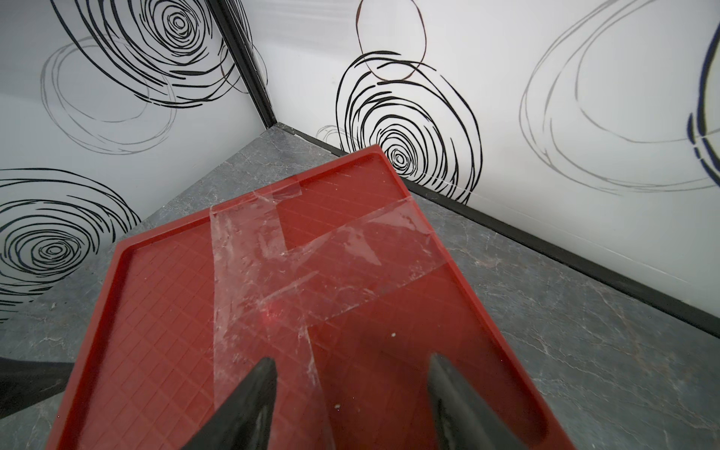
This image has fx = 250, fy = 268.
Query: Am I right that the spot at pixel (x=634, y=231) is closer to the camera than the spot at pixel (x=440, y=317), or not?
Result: No
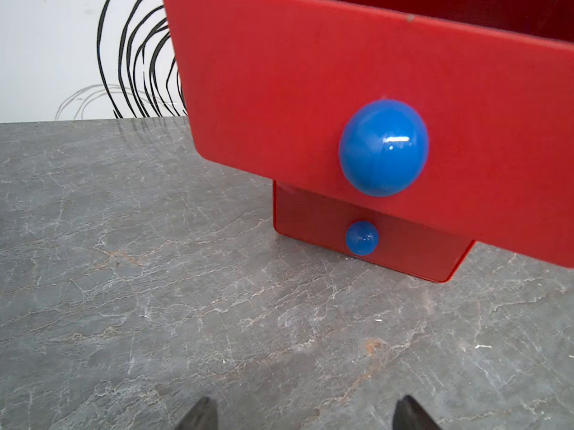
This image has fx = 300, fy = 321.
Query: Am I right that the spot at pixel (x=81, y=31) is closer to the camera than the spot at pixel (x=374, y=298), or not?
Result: No
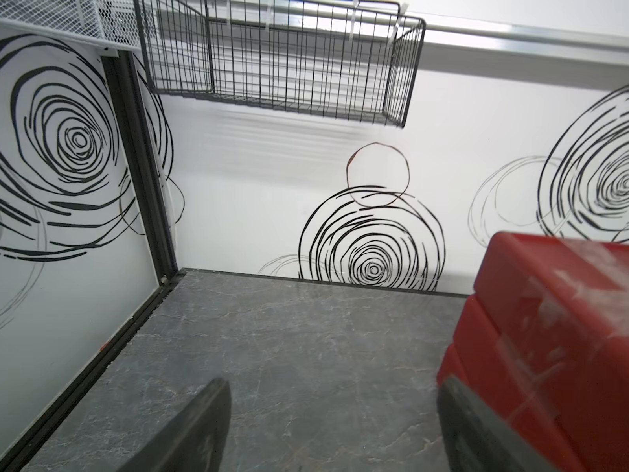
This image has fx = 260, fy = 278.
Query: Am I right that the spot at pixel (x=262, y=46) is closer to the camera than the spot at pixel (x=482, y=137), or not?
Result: Yes
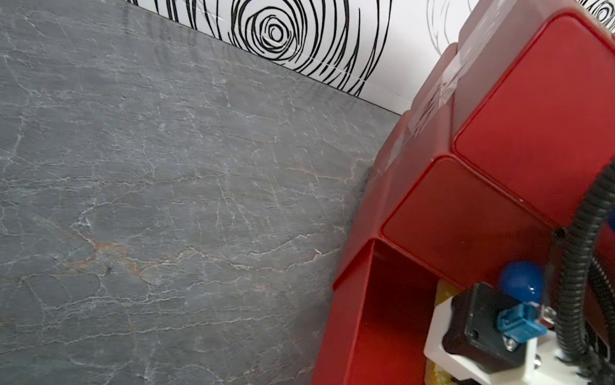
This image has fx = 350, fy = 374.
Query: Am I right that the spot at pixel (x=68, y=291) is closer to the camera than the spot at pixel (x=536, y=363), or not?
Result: No
